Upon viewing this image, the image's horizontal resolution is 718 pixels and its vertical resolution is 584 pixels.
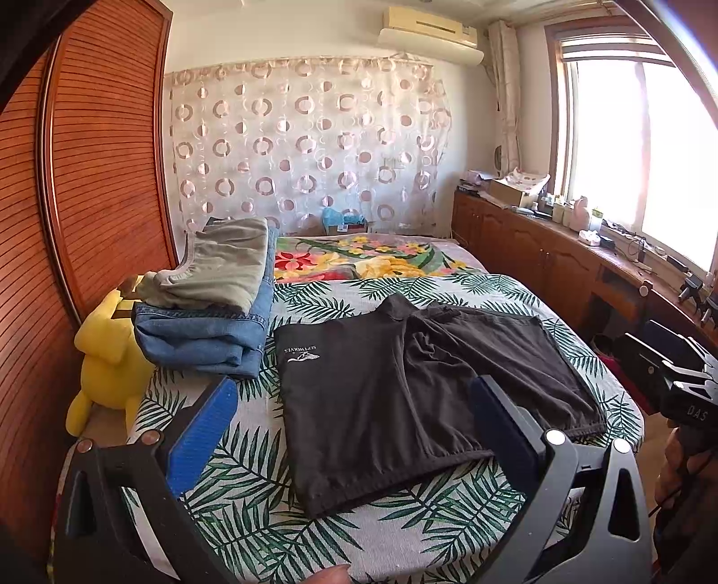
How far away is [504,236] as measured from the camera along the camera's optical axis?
162.0cm

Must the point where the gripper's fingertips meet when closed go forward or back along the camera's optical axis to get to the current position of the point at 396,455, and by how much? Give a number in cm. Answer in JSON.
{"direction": "forward", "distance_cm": 8.4}

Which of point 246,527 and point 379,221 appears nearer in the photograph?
point 246,527

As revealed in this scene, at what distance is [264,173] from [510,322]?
1936 millimetres

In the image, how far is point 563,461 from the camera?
50 millimetres

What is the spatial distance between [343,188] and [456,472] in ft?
6.737

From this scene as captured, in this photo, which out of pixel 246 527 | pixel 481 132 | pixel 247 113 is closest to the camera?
pixel 246 527

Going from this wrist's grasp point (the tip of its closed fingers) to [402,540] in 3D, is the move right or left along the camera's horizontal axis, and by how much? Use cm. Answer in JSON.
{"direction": "right", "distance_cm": 3.9}

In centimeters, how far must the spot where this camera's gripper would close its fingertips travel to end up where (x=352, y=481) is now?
13.1

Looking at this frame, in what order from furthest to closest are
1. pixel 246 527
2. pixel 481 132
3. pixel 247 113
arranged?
pixel 481 132 → pixel 247 113 → pixel 246 527

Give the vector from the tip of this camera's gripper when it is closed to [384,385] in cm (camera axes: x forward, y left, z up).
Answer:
(16.0, -3.5, -5.4)

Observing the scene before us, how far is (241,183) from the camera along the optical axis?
5.951 feet

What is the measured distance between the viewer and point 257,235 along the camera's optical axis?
16.40 inches

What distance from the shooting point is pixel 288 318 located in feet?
1.339

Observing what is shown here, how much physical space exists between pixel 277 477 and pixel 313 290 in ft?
1.074

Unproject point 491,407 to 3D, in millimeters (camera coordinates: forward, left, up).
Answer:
(85, -49, -37)

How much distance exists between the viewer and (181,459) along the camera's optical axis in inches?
2.37

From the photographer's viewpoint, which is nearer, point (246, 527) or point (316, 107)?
point (246, 527)

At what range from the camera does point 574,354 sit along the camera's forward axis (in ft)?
1.087

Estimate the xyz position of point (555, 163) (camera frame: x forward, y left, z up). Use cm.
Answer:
(137.4, -141.6, 96.9)

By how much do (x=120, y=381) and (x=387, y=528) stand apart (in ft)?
1.714

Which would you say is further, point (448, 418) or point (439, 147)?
point (439, 147)

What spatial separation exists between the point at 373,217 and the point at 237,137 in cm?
122.5

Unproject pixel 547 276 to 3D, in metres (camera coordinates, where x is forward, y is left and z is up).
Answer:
(1.300, -1.110, 0.150)

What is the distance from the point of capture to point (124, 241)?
2.293 feet

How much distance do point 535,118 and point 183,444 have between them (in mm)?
2386

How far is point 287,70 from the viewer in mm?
1437
